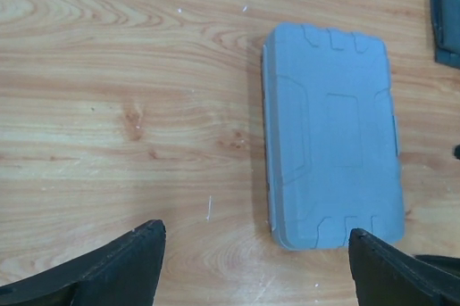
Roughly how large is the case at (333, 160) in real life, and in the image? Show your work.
Real size ≈ 19.2 cm
Endpoints: (326, 29), (338, 247)
Apparent size = √((338 − 326)² + (247 − 29)²) = 218 px
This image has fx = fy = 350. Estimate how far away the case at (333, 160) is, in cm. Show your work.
Depth = focal length × real size / apparent size = 350 × 19.2 / 218 = 30.8 cm
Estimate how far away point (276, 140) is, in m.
0.289
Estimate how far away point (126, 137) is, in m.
0.291
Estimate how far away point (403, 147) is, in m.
0.377
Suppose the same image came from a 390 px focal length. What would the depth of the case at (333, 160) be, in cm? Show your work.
Depth = focal length × real size / apparent size = 390 × 19.2 / 218 = 34.3 cm
